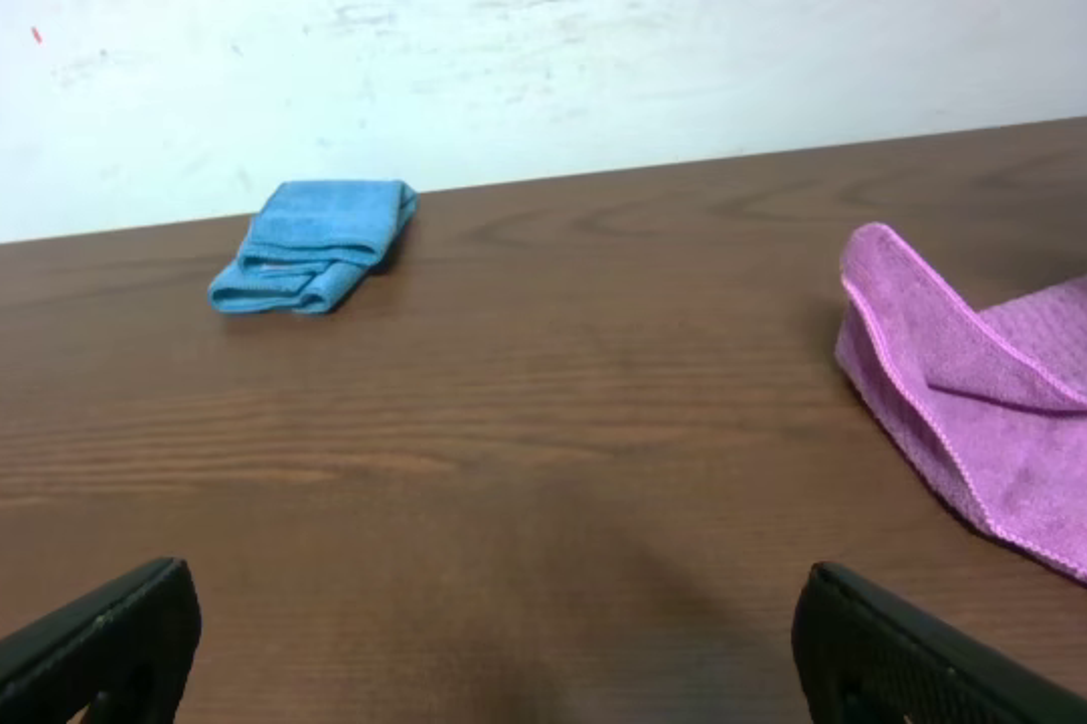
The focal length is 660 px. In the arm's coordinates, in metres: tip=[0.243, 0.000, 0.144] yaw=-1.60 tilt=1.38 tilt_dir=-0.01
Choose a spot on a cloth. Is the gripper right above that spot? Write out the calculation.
Cloth: pixel (993, 389)
Where the gripper would land: below the picture
Error right in the picture ≈ 0.227 m
Error up in the picture ≈ 0.184 m
Picture right, in the arm's axes = (cos(yaw), sin(yaw)) = (cos(-1.60), sin(-1.60)) = (-0.029, -1.000)
Picture up, in the arm's axes = (-sin(yaw), cos(yaw)) = (1.000, -0.029)
Move = error right × picture right + error up × picture up = 0.227 × (-0.029, -1.000) + 0.184 × (1.000, -0.029) = (0.177, -0.232) m
New position = tip + move = (0.243, 0.000) + (0.177, -0.232) = (0.420, -0.232) m
Distance to move = √(0.177² + (-0.232)²) = 0.292 m
Lined up (within 0.02 m)? 0.292 ≥ 0.02, so no
